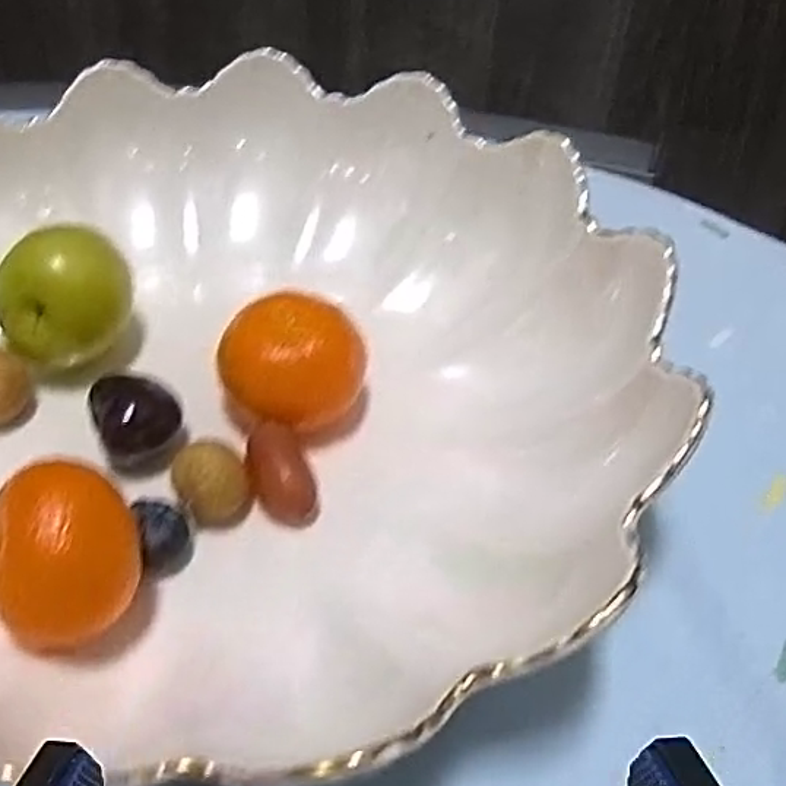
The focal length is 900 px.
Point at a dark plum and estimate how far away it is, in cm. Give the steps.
Position in the image: (135, 417)
Endpoints: (117, 374), (160, 466)
Size in pixels = sqrt((160 - 117)^2 + (466 - 374)^2) = 102 px
True size: about 3.0 cm
Depth = focal length * true size / size in pixels = 900 * 3.0 / 102 = 26.5 cm
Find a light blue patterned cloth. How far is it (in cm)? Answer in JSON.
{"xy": [760, 618], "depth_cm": 25.0}
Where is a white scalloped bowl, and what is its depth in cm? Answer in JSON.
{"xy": [497, 443], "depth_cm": 27.7}
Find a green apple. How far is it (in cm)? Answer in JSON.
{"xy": [62, 292], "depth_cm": 26.8}
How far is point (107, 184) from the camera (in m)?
0.321
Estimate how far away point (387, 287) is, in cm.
31.8
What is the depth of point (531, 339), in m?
0.284
